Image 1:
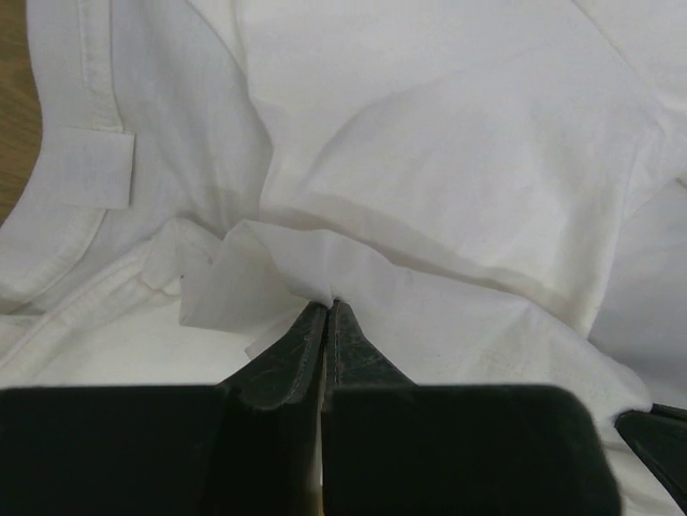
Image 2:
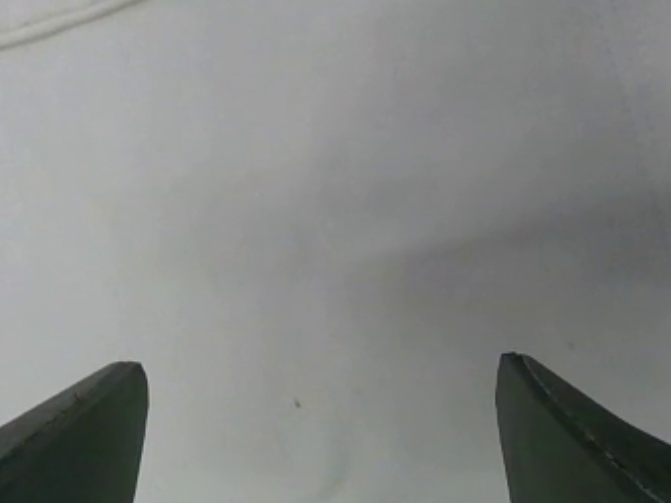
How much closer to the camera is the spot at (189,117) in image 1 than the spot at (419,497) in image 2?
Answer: 37 mm
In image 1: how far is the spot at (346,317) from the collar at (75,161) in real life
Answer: about 129 mm
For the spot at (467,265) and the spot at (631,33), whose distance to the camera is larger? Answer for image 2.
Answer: the spot at (467,265)
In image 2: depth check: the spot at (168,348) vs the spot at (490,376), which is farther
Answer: the spot at (168,348)
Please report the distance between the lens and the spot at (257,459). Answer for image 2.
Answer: about 222 mm
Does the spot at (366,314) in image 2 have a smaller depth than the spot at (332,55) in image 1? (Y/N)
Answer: N
